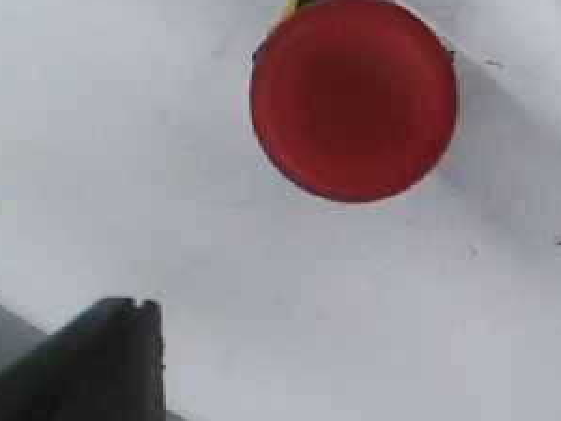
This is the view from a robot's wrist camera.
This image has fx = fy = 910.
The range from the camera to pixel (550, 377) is 257 mm.
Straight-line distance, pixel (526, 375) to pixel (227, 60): 121 mm.
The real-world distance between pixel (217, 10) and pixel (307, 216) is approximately 59 mm.
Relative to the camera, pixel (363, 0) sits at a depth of 161 mm.
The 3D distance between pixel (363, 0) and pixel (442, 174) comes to 91 mm.
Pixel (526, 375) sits 257 mm from the camera.
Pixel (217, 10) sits 237 mm from the camera.
